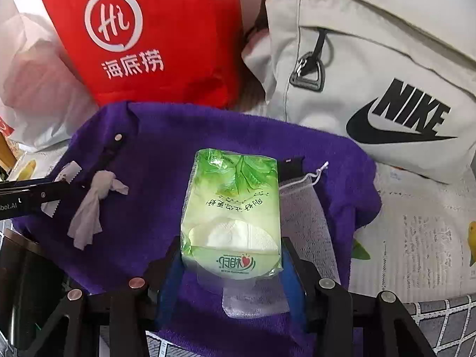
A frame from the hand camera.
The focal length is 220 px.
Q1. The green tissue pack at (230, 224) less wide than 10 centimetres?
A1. yes

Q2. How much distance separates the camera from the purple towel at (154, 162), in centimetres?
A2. 23.5 centimetres

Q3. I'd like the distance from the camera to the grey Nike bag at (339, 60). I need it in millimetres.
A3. 154 millimetres

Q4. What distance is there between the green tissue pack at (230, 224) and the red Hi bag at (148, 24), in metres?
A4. 0.209 metres

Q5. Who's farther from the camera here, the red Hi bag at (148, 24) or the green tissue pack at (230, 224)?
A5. the red Hi bag

